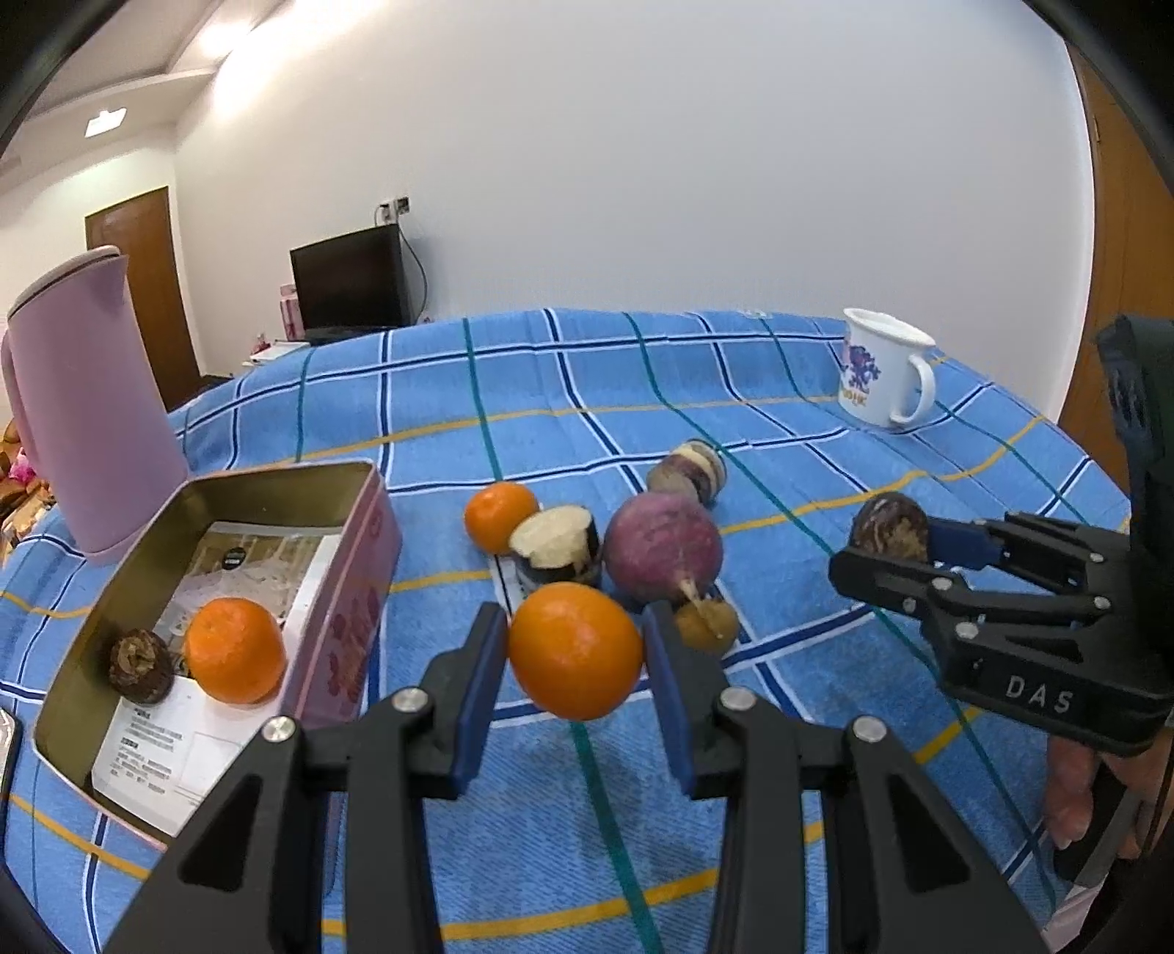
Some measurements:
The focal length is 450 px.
The dark brown fruit @ (x=890, y=525) lies at roughly 5.4 inches from the camera.
The orange @ (x=577, y=650) lies at roughly 4.2 inches from the camera.
Side to side, the width of the orange @ (x=577, y=650) is about 1.4 inches.
Taking depth into account, the dark brown fruit @ (x=890, y=525) and the orange @ (x=577, y=650) are 4.8 inches apart.
